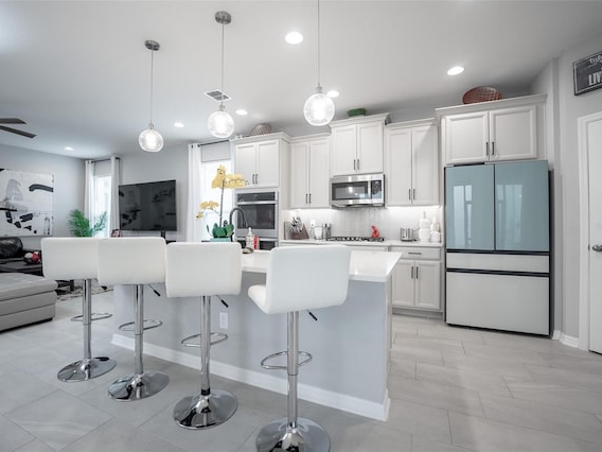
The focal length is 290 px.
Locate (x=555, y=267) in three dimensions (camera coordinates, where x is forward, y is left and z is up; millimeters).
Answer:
(3057, -2619, -430)

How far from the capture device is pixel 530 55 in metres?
2.99

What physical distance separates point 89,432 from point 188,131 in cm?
469

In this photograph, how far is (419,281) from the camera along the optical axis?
144 inches

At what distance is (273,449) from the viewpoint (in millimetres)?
1477

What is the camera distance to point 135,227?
21.2 feet

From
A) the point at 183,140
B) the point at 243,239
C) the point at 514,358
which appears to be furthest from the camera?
the point at 183,140

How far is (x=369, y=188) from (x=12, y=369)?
411 centimetres

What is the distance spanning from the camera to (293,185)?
4705 mm

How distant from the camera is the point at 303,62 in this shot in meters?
3.02

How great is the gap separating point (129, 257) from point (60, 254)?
0.80m

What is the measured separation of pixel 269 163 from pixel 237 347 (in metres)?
3.02

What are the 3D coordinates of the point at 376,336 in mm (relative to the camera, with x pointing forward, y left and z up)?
(1756, -452, -664)

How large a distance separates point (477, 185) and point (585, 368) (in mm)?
1860

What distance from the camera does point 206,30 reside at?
8.26 ft

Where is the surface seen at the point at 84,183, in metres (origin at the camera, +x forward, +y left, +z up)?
(7.27, 5.52, 1.09)

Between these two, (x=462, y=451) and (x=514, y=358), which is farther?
(x=514, y=358)

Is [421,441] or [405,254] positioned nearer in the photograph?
[421,441]

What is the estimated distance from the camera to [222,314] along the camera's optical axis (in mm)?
2244

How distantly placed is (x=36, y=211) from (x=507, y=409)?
28.0 ft

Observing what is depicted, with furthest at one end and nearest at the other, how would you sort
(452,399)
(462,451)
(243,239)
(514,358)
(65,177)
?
(65,177) → (243,239) → (514,358) → (452,399) → (462,451)

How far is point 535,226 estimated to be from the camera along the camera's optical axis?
3.08 m
